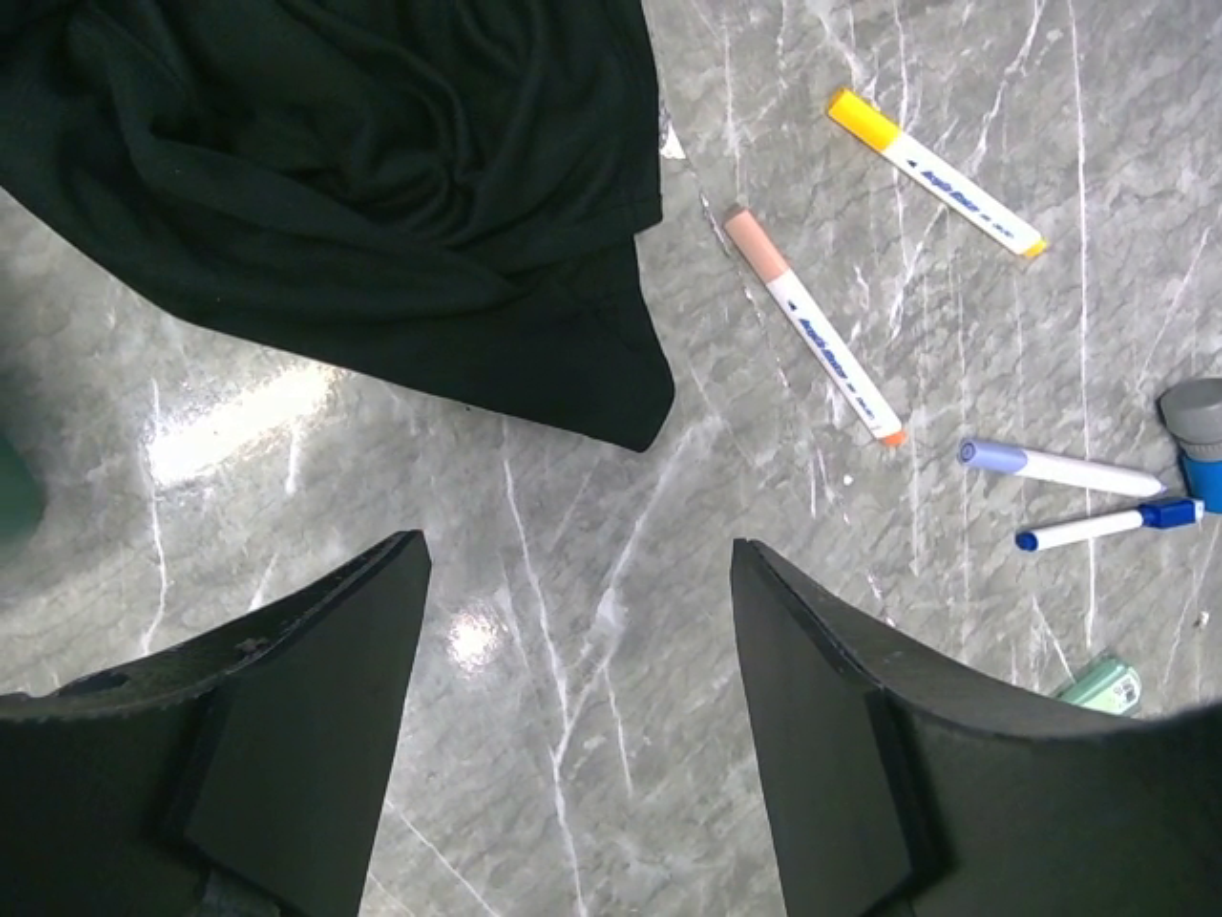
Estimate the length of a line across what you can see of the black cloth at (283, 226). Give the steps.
Real size ≈ 19.0 cm
Opposite edges: (48, 226), (652, 226)
Apparent size = 652 − 48 = 604 px
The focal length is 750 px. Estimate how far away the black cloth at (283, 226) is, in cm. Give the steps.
Depth = focal length × real size / apparent size = 750 × 19.0 / 604 = 23.6 cm
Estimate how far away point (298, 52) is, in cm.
21.2
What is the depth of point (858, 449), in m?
0.33
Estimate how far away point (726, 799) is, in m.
0.33
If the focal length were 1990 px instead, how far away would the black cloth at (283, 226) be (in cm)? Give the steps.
Depth = focal length × real size / apparent size = 1990 × 19.0 / 604 = 62.6 cm
